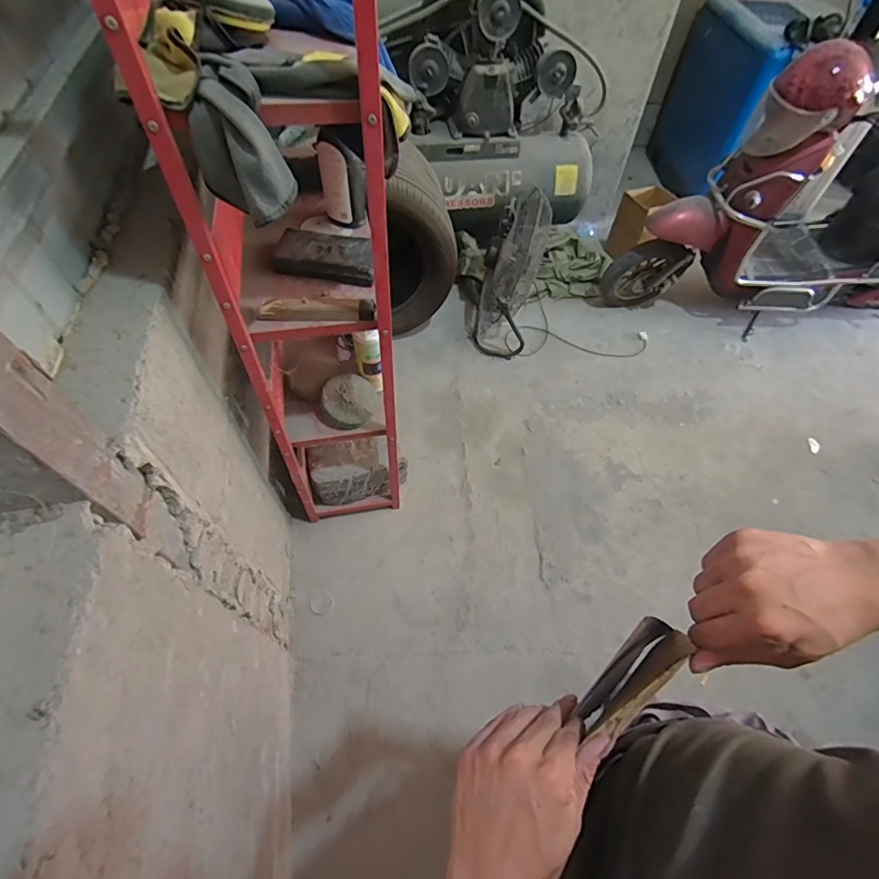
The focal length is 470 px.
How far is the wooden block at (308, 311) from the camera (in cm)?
93.5
